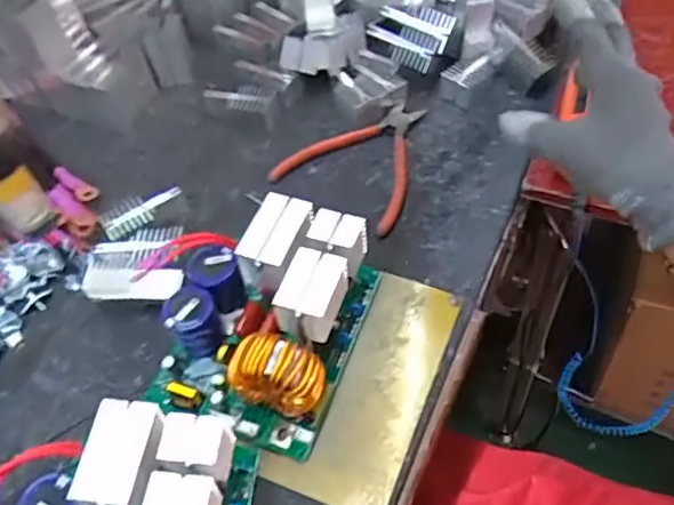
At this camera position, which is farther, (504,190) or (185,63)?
(185,63)

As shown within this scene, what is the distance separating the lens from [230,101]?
23.53 inches

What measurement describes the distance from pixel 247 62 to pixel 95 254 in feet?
0.825

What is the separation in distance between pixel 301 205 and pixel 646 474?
36.64 inches

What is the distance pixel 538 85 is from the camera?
0.593m

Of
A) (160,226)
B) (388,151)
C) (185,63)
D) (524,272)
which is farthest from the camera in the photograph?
(524,272)

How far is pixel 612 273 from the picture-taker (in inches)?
31.97

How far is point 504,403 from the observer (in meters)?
1.102

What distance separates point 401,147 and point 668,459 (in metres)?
0.826

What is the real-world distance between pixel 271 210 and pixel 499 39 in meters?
0.306

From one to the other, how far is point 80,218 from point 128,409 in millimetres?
224

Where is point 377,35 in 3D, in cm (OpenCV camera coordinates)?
(3.8, -20.4, 60.4)

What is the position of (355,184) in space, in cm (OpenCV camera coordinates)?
(1.6, -5.7, 54.2)

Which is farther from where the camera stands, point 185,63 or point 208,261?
point 185,63

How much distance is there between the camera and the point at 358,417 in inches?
16.42

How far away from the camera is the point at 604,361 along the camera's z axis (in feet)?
3.075

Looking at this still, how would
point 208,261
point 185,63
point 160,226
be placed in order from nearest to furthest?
point 208,261
point 160,226
point 185,63

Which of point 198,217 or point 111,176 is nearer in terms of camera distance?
point 198,217

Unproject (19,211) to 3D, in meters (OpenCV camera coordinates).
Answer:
(-0.163, -0.021, 0.331)

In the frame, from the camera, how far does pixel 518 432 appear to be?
44.28 inches

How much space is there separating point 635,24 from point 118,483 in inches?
24.13

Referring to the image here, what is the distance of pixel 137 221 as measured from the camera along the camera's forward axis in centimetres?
51.2

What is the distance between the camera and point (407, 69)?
58.7 cm
